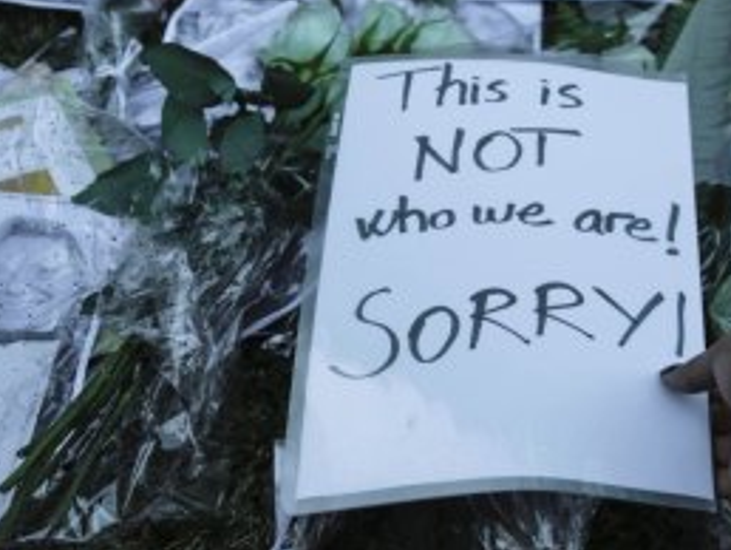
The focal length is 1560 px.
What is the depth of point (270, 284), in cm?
93.1
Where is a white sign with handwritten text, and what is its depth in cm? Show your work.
Position in the image: (500, 290)
Opposite edges: (449, 494), (556, 69)
Size in the image = sqrt((556 - 449)**2 + (494 - 69)**2) = 438 px
Actual size ~ 24.6 cm
Distance from the camera = focal length * actual size / size in the image = 1560 * 24.6 / 438 = 87.6 cm
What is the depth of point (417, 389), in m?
0.84
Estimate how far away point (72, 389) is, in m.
0.89
